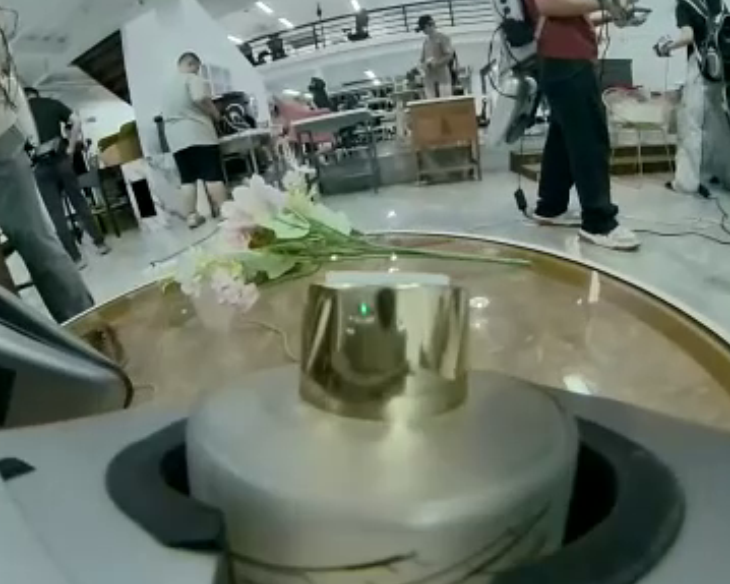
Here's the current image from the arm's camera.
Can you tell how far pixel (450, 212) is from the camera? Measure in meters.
1.787 meters
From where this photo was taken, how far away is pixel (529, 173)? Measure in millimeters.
2164 millimeters
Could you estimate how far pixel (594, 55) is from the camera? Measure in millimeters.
807 millimeters
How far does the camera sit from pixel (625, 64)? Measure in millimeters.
1996 millimeters
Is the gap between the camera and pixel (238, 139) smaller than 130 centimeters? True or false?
false
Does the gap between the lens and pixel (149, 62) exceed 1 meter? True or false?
true
